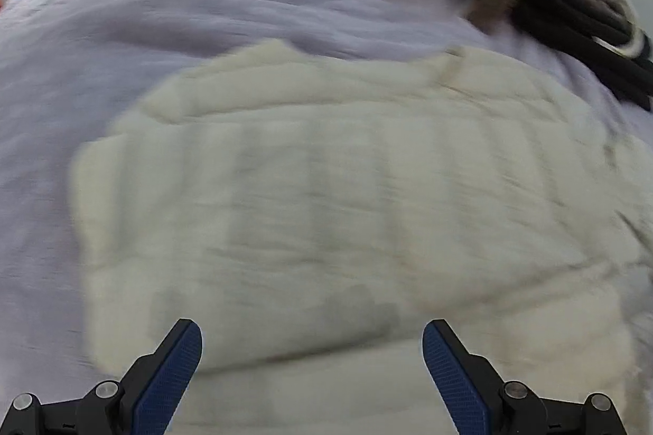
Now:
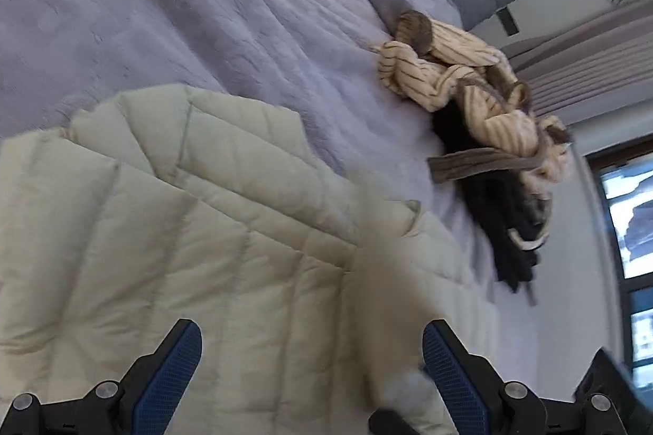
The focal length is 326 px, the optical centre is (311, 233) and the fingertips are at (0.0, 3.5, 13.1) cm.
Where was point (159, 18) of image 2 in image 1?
[159, 53]
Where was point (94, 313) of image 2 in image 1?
[150, 222]
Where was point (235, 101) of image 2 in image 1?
[222, 59]
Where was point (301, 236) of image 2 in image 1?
[321, 112]
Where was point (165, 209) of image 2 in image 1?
[182, 139]
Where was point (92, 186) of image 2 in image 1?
[125, 149]
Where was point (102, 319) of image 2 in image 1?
[157, 224]
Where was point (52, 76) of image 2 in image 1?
[94, 123]
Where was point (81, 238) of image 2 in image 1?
[129, 181]
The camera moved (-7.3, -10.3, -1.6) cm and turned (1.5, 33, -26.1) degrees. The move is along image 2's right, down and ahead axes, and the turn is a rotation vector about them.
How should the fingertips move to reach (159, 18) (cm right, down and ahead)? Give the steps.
Match in image 1: (159, 53)
Lens distortion: too large to triangulate
Depth ~ 20.1 cm
Right of the camera ~ -12.4 cm
Down from the camera ~ -17.6 cm
From the fingertips = (right, down, depth) - fingertips = (-12.4, -17.6, 20.1) - (0.0, 3.5, 13.1) = (-12.4, -21.1, 7.0) cm
Between the fingers? no
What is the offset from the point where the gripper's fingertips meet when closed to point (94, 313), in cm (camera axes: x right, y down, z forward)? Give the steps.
Match in image 1: (150, 222)
Lens distortion: significant, but it mostly cancels in the depth
Without the rotation = (150, 222) rotated by (-1.5, -33, 26.1) degrees = (-178, 45)
Parallax in x = -178 - 94 = -272 px
Pixels from centre = -178 - 311 = -489 px
Depth = (focal length * move right - pixels from centre * move ahead) / parallax = (326 * (-7.3) - (-489) * (-1.6)) / (-272) = (-2379.8 - 782.4) / (-272) = -3162.2 / (-272) = 11.6 cm
Right of the camera ~ -9.4 cm
Down from the camera ~ 3.5 cm
From the fingertips = (right, down, depth) - fingertips = (-9.4, 3.5, 11.6) - (0.0, 3.5, 13.1) = (-9.4, 0.0, -1.5) cm
Between the fingers? no
